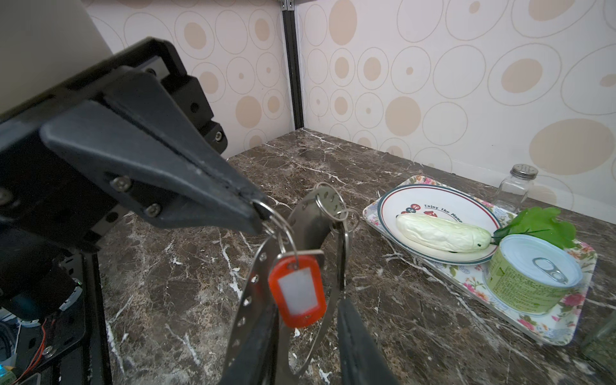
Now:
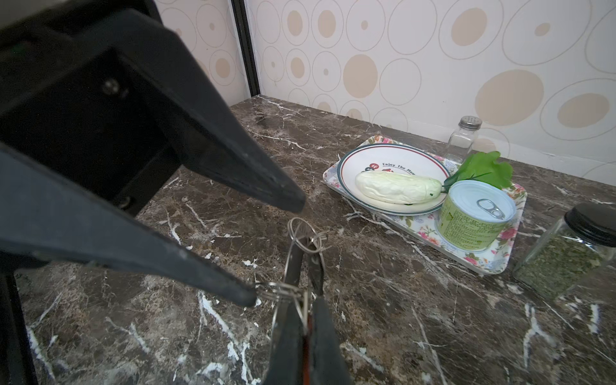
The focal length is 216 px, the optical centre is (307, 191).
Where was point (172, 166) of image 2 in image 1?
moved
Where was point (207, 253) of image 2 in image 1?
[252, 277]
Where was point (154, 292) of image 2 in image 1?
[206, 307]
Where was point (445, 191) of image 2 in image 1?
[495, 242]
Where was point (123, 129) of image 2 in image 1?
moved
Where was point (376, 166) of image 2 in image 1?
[418, 208]
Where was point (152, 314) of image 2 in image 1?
[203, 328]
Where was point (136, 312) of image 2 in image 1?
[190, 324]
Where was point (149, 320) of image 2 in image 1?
[201, 334]
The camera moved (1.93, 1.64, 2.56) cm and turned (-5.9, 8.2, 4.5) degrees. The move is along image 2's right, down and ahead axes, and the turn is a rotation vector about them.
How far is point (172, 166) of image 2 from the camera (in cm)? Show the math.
Match in image 1: it moved, so can't triangulate
Estimated depth ≈ 11.8 cm
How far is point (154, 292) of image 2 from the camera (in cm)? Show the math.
Match in image 1: (206, 307)
Lens distortion: small, but non-square pixels can throw off triangulation
Estimated depth ≈ 28.6 cm
